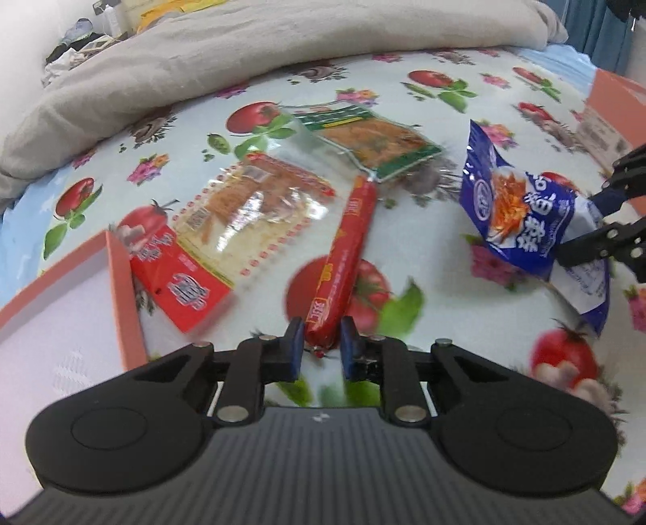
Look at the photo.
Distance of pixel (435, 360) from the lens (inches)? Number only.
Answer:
3.6
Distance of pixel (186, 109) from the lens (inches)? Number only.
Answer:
14.3
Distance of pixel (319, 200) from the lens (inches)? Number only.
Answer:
9.4
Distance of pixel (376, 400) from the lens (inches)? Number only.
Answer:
5.9
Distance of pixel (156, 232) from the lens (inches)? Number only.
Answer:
9.1
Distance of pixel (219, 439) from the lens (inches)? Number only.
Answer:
2.0
